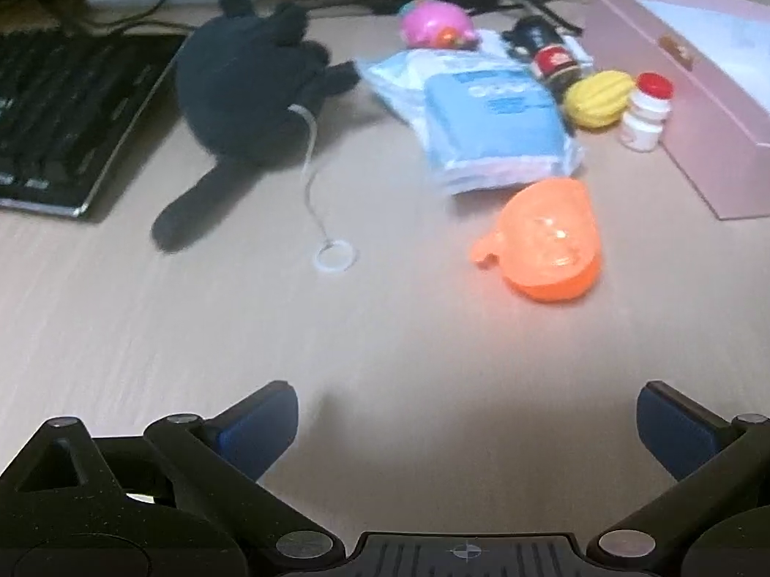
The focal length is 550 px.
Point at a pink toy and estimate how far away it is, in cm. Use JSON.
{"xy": [437, 23], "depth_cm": 33.7}
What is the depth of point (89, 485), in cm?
6.3
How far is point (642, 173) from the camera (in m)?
0.298
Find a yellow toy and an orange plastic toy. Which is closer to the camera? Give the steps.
Yellow toy: pixel (599, 98), depth ≈ 30.3 cm
Orange plastic toy: pixel (548, 238), depth ≈ 21.1 cm
Compare the depths: 21.1 < 30.3
Closer: orange plastic toy
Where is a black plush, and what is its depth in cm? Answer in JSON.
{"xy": [251, 92], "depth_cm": 22.3}
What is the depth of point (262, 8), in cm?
39.3
